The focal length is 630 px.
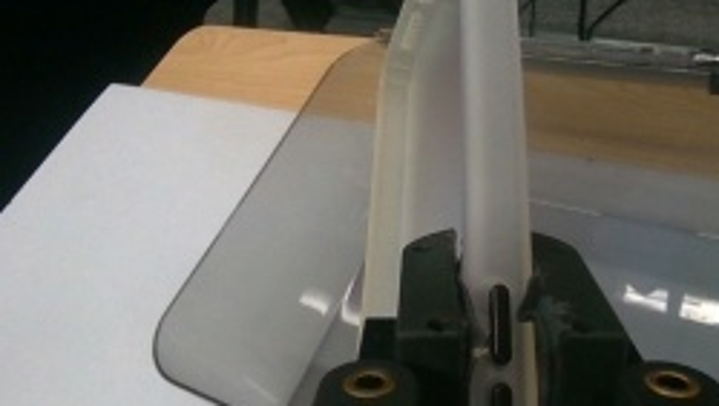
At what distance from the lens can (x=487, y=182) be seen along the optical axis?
98 millimetres

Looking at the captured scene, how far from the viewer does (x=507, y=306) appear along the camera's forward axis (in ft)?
0.291

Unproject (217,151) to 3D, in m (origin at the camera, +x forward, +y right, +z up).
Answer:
(0.439, -0.095, 0.034)

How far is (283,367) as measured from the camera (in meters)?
0.291

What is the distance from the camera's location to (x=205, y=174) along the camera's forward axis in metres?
0.428

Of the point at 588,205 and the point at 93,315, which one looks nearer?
the point at 588,205

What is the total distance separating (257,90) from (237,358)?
0.921 ft

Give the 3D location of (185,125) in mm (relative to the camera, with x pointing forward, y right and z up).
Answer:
(470, -124, 55)

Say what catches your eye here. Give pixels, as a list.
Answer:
- phone case (455, 125)

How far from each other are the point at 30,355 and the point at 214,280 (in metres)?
0.208

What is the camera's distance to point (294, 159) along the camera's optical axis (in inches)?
10.72

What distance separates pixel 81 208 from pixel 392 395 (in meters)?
0.430

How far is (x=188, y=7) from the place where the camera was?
1.355 metres

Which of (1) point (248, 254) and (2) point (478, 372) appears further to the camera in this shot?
(1) point (248, 254)

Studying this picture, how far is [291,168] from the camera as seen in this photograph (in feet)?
0.893

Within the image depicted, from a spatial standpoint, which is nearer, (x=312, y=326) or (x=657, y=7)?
(x=312, y=326)

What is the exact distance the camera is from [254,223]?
0.259 metres

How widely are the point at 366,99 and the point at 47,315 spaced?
0.818 feet
